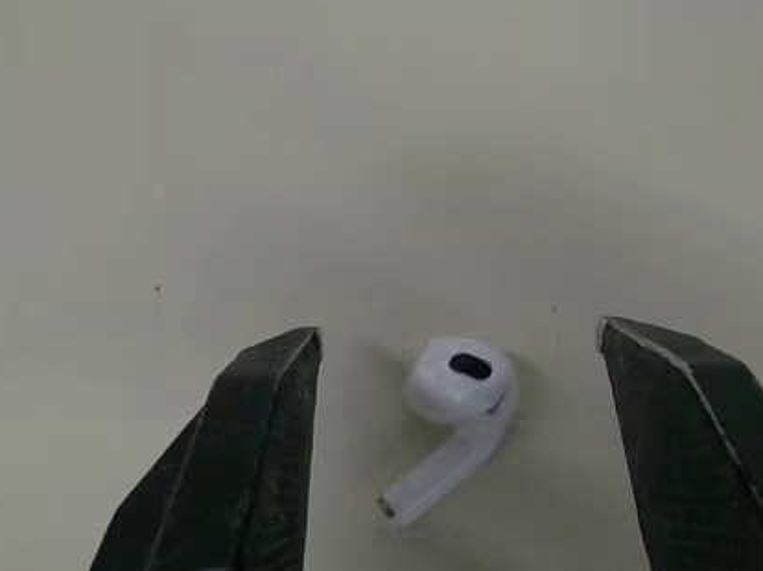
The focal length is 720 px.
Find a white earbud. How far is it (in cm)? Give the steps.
Location: (461, 384)
Opposite edges: (435, 502), (472, 338)
Size in the image = √((472 − 435)² + (502 − 338)²) = 168 px
Actual size ≈ 2.6 cm
Depth = focal length × actual size / size in the image = 720 × 2.6 / 168 = 11.1 cm
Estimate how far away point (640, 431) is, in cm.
8.7
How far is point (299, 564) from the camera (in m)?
0.079
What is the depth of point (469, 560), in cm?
10.4
